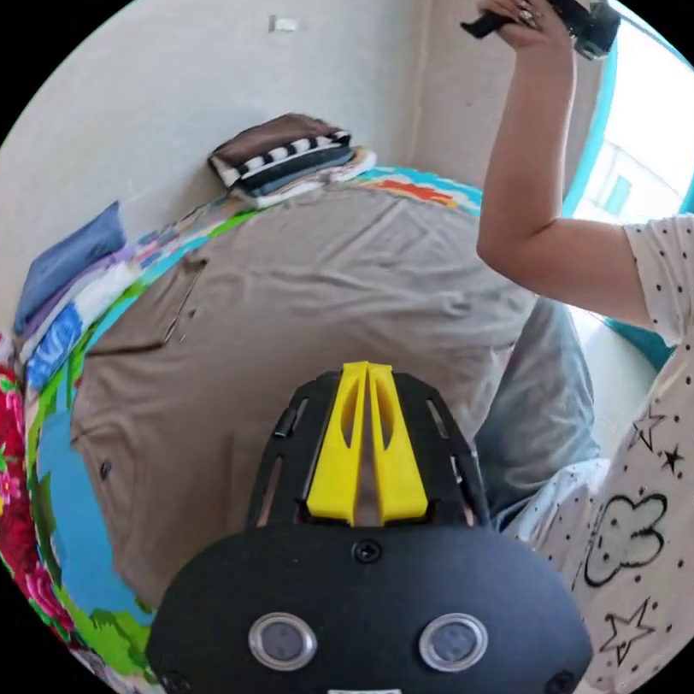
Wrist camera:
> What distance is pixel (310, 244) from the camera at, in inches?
~16.6 in
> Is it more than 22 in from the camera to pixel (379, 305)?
no
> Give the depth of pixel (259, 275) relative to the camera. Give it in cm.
~37.9 cm
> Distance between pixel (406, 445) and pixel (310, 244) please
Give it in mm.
~422 mm
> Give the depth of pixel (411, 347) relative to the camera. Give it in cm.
~27.1 cm
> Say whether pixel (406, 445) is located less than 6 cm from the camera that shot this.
no
